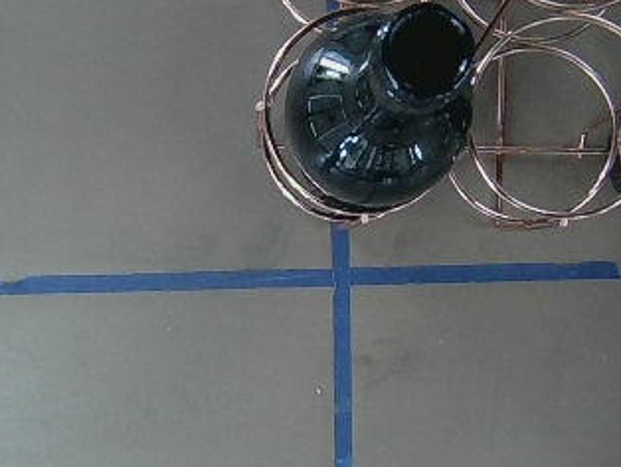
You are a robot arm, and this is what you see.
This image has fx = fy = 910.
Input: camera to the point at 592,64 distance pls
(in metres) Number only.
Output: 0.517
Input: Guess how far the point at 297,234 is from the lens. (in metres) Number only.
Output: 0.506
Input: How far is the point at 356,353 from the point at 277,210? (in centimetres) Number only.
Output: 9.0
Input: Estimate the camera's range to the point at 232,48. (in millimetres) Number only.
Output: 507
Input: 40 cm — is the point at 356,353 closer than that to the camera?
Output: No
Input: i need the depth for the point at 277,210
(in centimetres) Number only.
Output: 50.6
